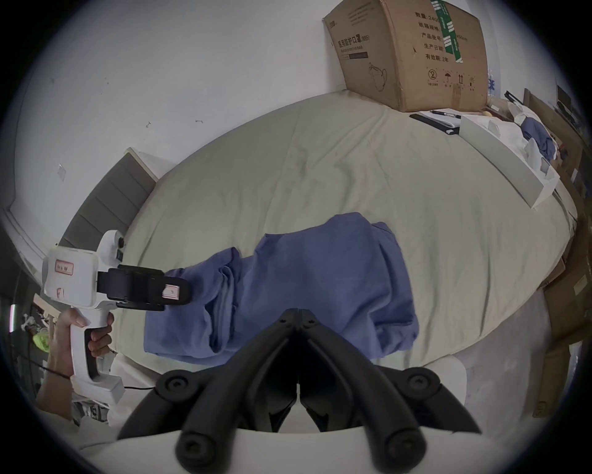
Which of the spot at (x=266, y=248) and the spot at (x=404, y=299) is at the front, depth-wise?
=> the spot at (x=404, y=299)
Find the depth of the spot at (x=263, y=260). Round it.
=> around 0.24 m
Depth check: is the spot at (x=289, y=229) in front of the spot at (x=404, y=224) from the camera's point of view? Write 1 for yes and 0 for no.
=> 0
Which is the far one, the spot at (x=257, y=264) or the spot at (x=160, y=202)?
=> the spot at (x=160, y=202)
